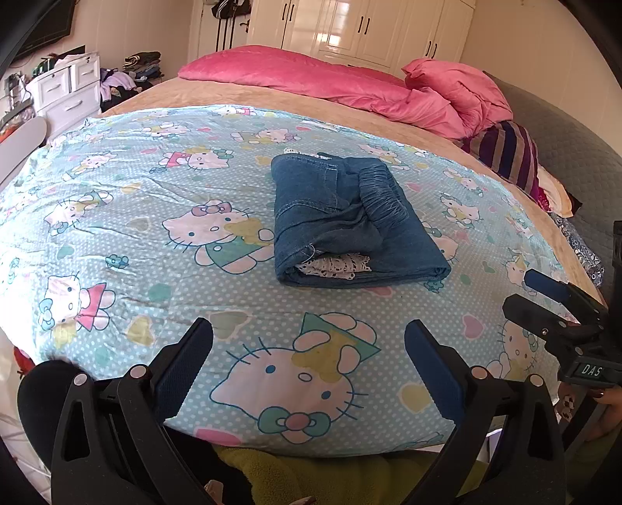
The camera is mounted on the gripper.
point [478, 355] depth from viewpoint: 17.7 centimetres
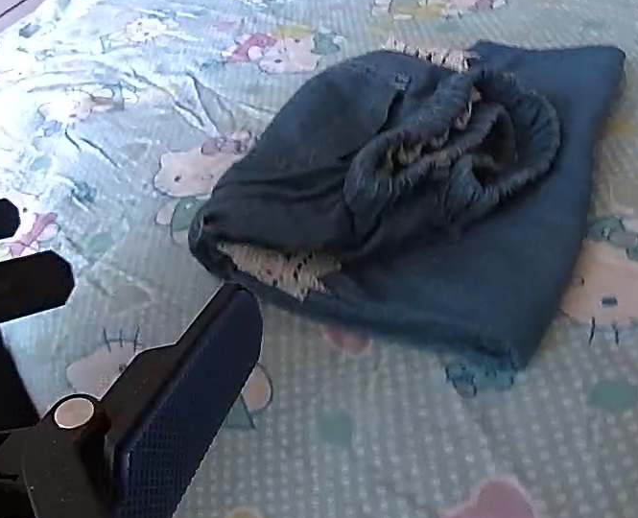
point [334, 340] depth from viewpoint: 27.6 centimetres
